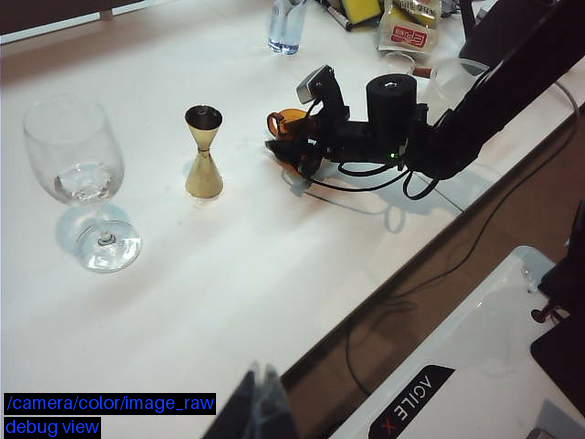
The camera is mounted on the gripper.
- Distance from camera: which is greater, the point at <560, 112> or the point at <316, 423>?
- the point at <316, 423>
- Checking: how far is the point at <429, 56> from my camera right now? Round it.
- about 89 cm
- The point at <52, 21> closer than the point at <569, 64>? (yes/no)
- no
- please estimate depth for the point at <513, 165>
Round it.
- about 73 cm
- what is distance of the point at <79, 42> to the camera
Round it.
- about 73 cm
